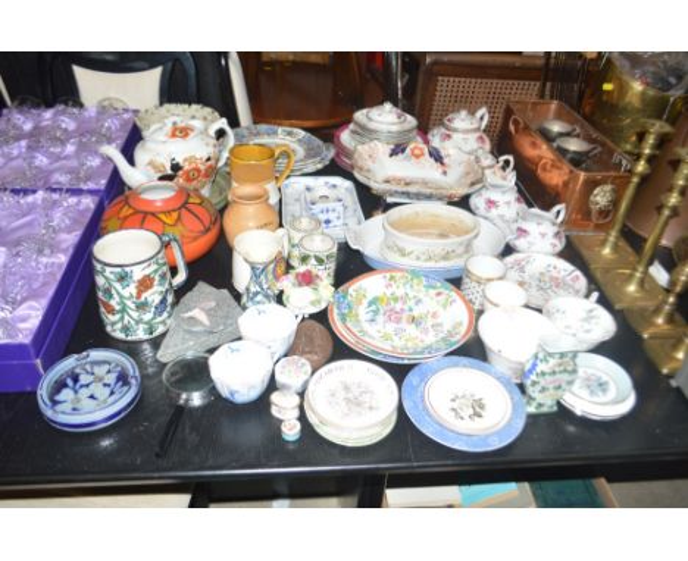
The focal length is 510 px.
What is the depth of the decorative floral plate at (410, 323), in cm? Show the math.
Endpoints: (327, 315), (475, 315)
Actual size ≈ 31.0 cm
Size in pixels = 475 - 327 = 148 px
Distance from the camera = focal length × actual size / size in pixels = 510 × 31.0 / 148 = 106.8 cm
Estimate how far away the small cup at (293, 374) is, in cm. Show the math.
Endpoints: (273, 373), (312, 373)
Actual size ≈ 6.7 cm
Size in pixels = 312 - 273 = 39 px
Distance from the camera = focal length × actual size / size in pixels = 510 × 6.7 / 39 = 87.6 cm
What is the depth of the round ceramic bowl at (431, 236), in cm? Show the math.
Endpoints: (383, 231), (479, 231)
Actual size ≈ 22.9 cm
Size in pixels = 479 - 383 = 96 px
Distance from the camera = focal length × actual size / size in pixels = 510 × 22.9 / 96 = 121.7 cm
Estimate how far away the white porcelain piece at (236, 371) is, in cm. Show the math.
Endpoints: (208, 367), (273, 367)
Actual size ≈ 11.1 cm
Size in pixels = 273 - 208 = 65 px
Distance from the camera = focal length × actual size / size in pixels = 510 × 11.1 / 65 = 87.1 cm
